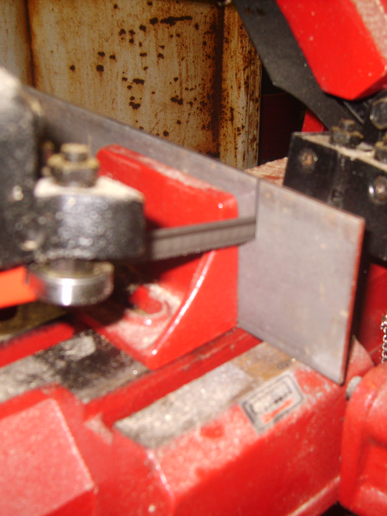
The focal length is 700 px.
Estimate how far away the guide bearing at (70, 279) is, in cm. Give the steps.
Edge pixels: (28, 282), (113, 282)
Real size ≈ 2.8 cm
Apparent size = 113 − 28 = 85 px
Distance = focal length × real size ÷ apparent size = 700 × 2.8 ÷ 85 = 23.1 cm
